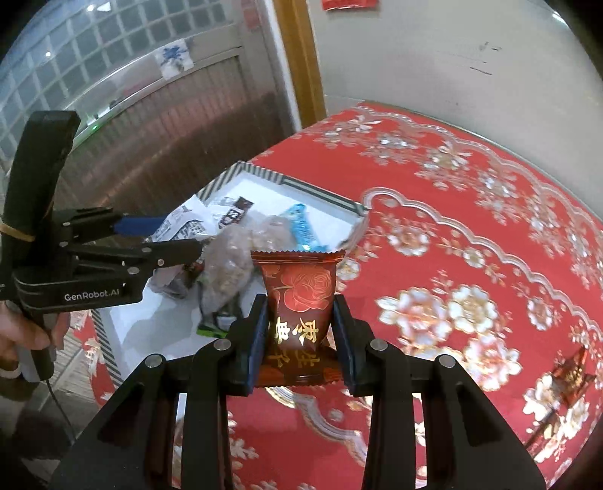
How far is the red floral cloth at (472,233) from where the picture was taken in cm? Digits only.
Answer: 23.2
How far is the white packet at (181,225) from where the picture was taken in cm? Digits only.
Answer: 17.5
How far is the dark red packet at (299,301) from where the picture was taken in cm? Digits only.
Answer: 10.9
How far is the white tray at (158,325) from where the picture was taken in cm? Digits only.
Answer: 23.3
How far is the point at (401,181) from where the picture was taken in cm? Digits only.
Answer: 30.7
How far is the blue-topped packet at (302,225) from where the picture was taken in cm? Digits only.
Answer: 25.4
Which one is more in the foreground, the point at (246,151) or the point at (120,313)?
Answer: point at (120,313)
